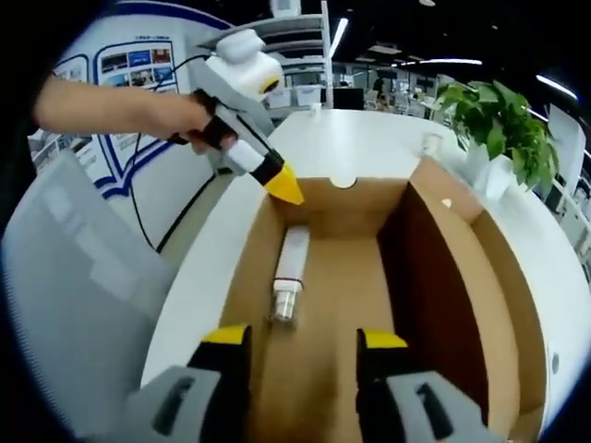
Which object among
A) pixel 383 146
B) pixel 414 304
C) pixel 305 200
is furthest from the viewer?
pixel 383 146

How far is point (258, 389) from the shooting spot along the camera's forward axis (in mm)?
130

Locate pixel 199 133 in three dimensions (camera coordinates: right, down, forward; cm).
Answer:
(-10.2, -10.1, 15.0)

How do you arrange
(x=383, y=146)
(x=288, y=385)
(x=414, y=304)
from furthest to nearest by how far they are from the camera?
(x=383, y=146) > (x=414, y=304) > (x=288, y=385)

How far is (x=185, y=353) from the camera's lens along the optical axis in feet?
0.51

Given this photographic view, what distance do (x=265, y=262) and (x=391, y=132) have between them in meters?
0.80

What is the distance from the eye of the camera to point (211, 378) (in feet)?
0.17

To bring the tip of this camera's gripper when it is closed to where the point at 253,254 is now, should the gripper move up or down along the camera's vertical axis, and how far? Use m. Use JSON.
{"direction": "up", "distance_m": 0.042}

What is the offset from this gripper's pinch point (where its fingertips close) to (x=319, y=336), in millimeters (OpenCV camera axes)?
(3, 38, 39)

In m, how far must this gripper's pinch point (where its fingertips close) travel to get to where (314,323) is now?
0.06

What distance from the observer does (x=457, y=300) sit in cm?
9.7

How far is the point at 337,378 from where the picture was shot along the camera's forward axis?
5.29 inches

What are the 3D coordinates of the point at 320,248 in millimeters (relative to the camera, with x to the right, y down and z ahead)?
(21, 14, 245)

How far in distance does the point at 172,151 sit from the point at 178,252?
0.96 metres

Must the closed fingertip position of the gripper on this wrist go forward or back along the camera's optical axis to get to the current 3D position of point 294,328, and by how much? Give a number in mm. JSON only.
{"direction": "forward", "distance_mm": 47}

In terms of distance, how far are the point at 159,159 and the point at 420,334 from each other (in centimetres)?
192.4

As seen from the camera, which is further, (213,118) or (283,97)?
(283,97)

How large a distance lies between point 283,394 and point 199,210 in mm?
1926

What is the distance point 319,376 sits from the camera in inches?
5.44

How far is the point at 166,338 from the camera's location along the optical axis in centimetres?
16.4

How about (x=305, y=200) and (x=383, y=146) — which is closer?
(x=305, y=200)

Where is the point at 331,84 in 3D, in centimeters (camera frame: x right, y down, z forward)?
(26.6, -150.3, 146.3)

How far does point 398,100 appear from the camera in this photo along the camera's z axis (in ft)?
12.96

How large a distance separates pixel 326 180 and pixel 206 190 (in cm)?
219.3

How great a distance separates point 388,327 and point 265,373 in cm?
12.4

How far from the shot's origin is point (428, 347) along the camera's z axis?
115 millimetres

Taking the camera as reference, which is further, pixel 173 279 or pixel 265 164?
pixel 173 279
